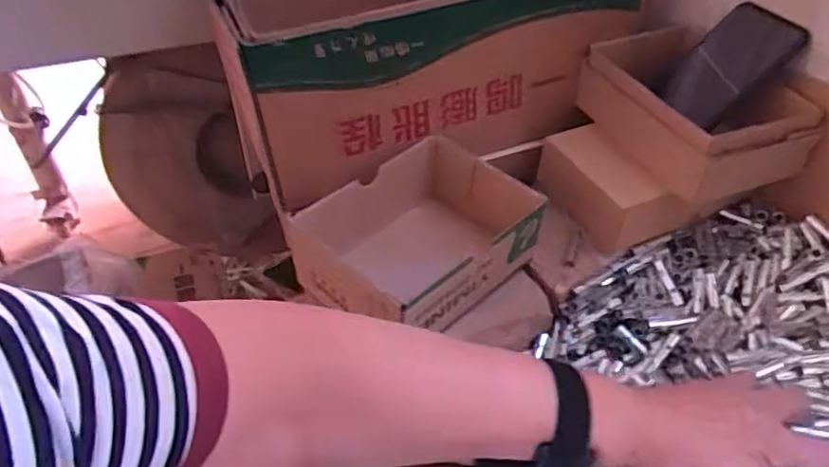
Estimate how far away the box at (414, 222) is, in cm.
55.8
